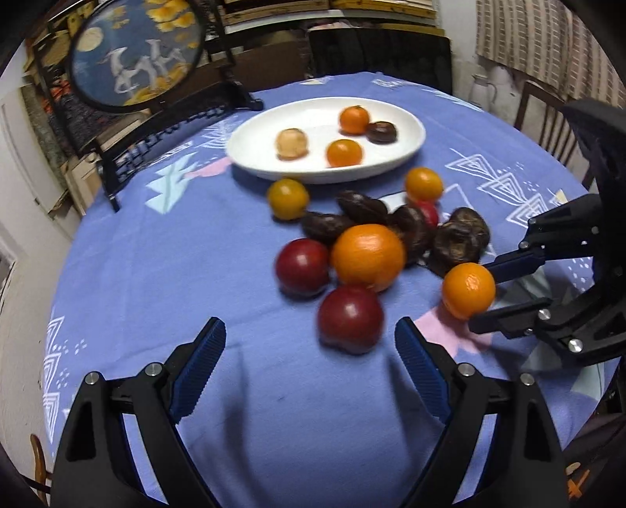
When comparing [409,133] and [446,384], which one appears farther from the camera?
[409,133]

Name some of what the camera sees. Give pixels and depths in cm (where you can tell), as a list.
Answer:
- white oval plate (407, 135): 26.7 cm
- small orange (468, 290): 11.7 cm
- dark carved stand (135, 55)

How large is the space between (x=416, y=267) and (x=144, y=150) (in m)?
0.511

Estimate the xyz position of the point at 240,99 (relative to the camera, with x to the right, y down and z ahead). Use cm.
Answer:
(-16.6, -37.5, 46.4)

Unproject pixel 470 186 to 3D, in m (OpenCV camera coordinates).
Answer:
(0.180, -0.079, 0.217)

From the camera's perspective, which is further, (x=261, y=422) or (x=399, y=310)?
(x=399, y=310)

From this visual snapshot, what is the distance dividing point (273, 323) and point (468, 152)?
0.329 metres

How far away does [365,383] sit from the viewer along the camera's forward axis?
12.5cm

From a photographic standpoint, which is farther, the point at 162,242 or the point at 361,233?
the point at 162,242

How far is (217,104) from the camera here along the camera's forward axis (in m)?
0.447

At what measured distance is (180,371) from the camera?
70 millimetres

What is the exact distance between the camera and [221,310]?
0.559ft

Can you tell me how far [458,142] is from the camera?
0.278m

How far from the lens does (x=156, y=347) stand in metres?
0.154

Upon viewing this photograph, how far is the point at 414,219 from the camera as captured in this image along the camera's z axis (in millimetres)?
154

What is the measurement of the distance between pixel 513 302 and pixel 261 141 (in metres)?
0.353

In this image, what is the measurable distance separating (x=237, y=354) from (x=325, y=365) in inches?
2.32

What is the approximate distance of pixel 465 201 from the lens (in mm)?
205
